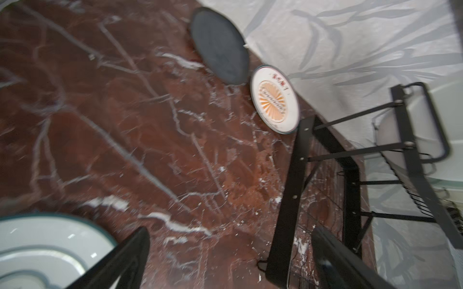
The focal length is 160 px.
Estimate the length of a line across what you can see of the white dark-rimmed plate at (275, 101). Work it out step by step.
True size ~ 19.8 cm
Edge pixels: (257, 67), (291, 132)
Size in the image = sqrt((291 - 257)**2 + (132 - 67)**2) = 73 px
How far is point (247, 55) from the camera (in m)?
0.447
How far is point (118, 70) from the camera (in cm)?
27.3
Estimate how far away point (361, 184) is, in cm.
52.9
